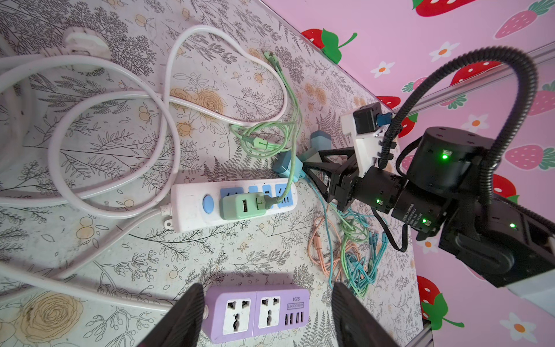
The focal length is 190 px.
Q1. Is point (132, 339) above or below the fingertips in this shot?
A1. Point (132, 339) appears below the fingertips in the shot.

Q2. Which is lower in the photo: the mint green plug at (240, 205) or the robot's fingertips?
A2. In the photo, the robot's fingertips appear lower than the mint green plug at (240, 205).

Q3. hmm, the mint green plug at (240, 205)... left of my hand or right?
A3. Should be left.

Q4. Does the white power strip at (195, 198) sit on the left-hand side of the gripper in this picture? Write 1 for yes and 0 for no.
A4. 1

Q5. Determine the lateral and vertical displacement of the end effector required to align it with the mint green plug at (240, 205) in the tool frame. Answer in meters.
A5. Shift 0.033 m left and 0.028 m down.

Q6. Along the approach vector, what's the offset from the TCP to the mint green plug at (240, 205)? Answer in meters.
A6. 0.110 m along the approach axis.

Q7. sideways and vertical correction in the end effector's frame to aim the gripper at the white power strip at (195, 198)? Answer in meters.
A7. You'd move 0.086 m left and 0.030 m down.

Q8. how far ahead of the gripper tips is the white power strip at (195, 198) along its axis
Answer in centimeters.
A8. Something like 12.7 cm.

